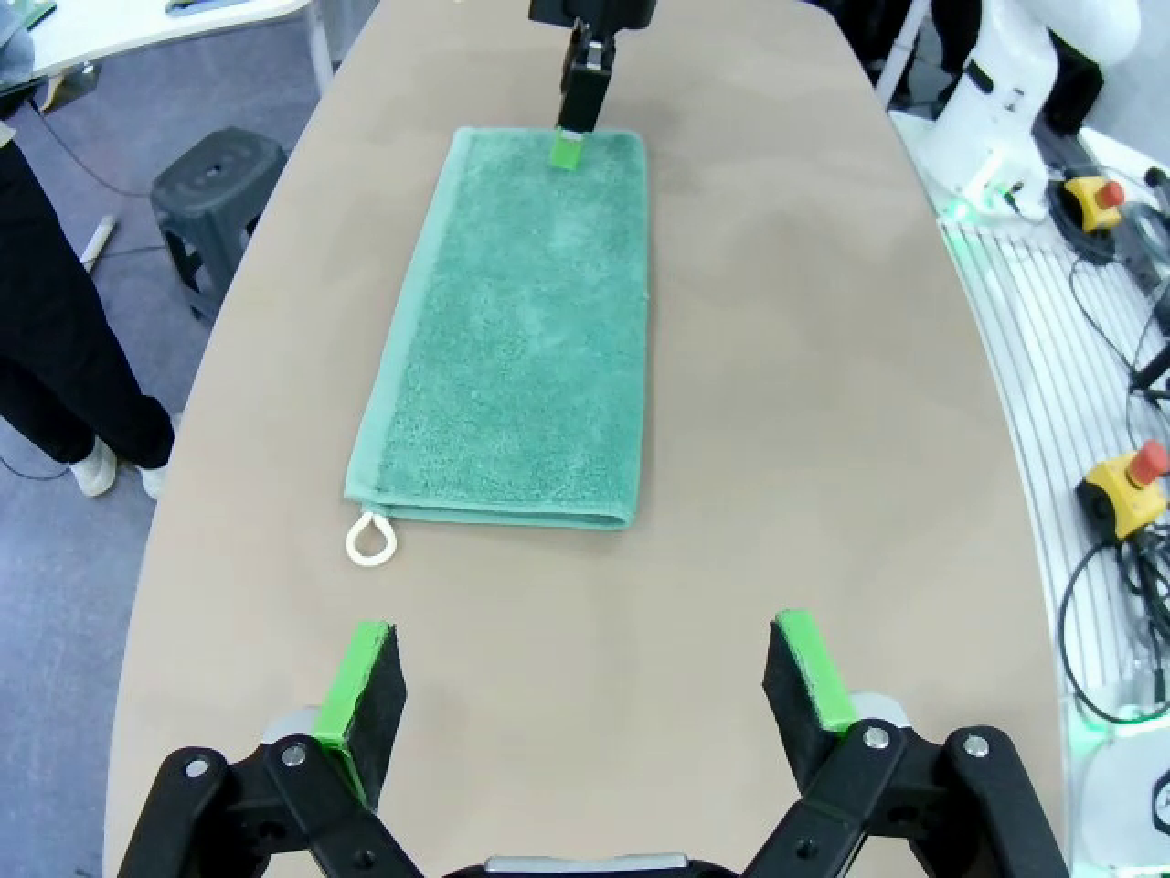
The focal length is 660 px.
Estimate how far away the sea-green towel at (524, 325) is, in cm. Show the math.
Actual size ≈ 17.3 cm
Endpoints: (394, 316), (647, 335)
Size in the image = √((647 − 394)² + (335 − 316)²) = 254 px
Depth = focal length × actual size ÷ size in the image = 660 × 17.3 ÷ 254 = 45.0 cm
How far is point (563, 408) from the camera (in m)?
0.41
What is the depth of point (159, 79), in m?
2.10
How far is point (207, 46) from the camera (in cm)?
221.8
